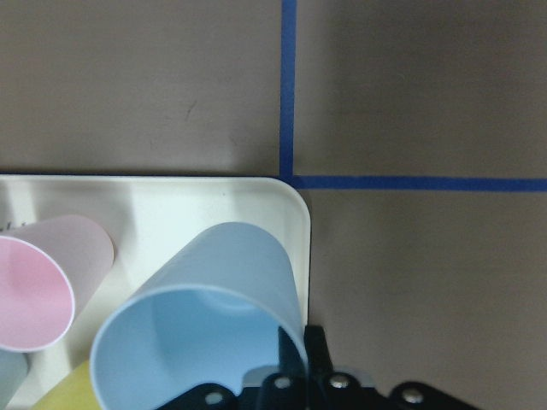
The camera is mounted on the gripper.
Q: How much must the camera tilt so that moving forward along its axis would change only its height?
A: roughly 15°
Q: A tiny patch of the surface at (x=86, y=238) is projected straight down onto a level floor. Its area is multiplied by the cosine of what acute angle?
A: roughly 82°
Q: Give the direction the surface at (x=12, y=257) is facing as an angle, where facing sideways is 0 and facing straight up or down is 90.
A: roughly 14°
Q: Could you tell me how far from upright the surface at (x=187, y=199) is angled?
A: roughly 90°
